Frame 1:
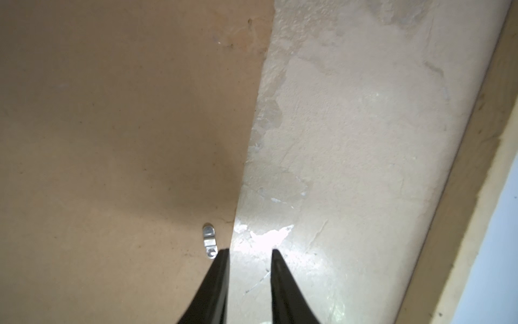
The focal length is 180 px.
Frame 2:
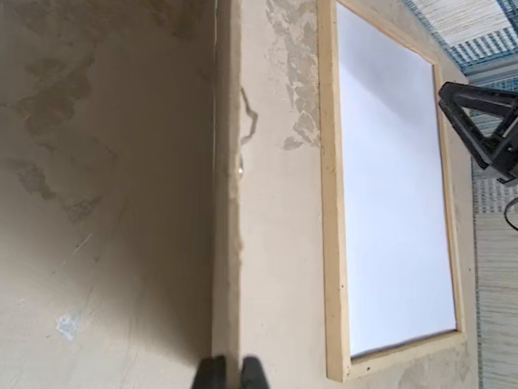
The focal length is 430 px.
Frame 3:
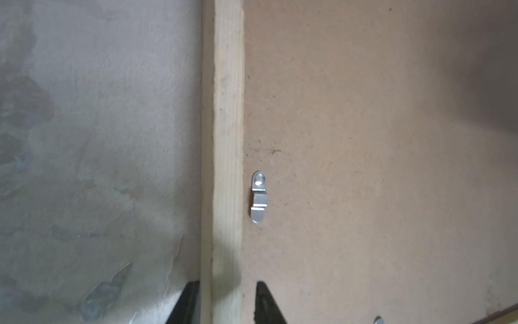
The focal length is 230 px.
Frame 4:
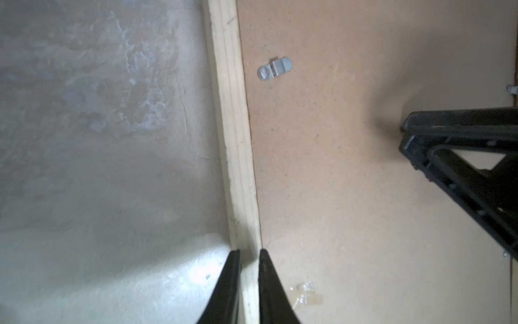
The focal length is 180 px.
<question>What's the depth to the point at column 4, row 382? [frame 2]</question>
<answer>10.4in</answer>
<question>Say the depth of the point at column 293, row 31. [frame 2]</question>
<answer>19.6in</answer>
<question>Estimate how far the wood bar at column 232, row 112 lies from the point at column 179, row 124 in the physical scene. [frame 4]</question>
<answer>1.3in</answer>
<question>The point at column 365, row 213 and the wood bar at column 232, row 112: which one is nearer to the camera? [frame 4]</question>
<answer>the wood bar at column 232, row 112</answer>
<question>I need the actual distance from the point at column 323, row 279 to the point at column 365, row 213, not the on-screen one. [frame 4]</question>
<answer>2.3in</answer>
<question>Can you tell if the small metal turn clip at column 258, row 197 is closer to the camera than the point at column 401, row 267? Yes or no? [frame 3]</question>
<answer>yes</answer>
